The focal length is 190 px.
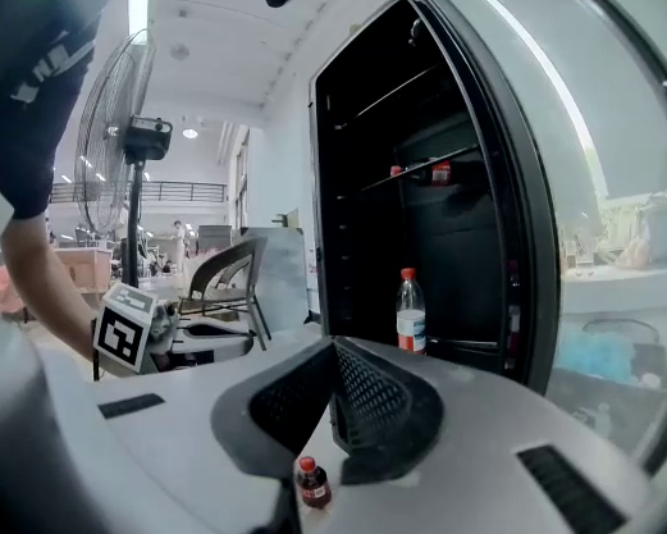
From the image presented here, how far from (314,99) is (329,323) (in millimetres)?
576

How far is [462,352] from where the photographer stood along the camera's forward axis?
428mm

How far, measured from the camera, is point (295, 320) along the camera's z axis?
1606 millimetres

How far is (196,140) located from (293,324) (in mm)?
7997

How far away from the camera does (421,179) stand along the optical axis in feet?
1.236

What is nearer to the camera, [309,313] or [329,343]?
[329,343]

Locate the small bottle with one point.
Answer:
(314, 483)

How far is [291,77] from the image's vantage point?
1746 millimetres

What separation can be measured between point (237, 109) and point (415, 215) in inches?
131.98

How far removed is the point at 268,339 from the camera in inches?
52.50

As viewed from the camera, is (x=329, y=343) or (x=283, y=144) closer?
(x=329, y=343)

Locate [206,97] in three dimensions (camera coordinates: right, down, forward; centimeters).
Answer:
(-193.8, -246.6, 191.7)

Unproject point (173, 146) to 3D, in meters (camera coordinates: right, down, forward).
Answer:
(-5.929, -4.218, 4.998)

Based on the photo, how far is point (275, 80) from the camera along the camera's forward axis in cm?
194.0

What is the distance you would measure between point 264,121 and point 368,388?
3.641 metres

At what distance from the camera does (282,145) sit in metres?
2.022

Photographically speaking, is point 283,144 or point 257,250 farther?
point 283,144

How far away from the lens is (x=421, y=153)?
501mm
